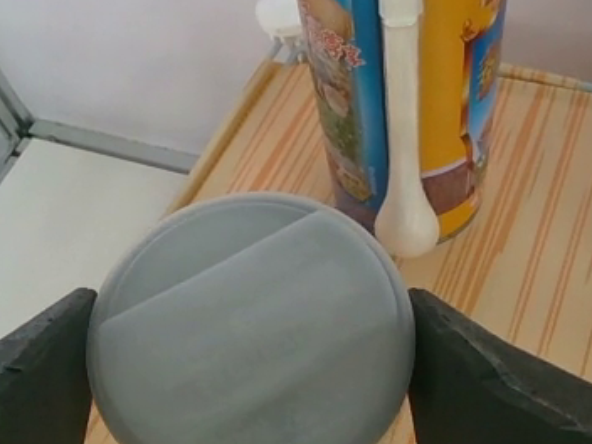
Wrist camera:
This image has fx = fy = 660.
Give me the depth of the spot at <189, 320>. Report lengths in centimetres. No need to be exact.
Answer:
Approximately 13 cm.
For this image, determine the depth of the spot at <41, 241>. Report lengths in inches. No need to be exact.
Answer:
Approximately 27 in.
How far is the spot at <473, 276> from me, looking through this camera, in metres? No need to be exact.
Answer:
Approximately 0.27 m.
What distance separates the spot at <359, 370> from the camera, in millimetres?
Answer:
Approximately 124 mm.
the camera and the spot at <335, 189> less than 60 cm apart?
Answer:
Yes.
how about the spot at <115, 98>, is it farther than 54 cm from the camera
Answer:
Yes.
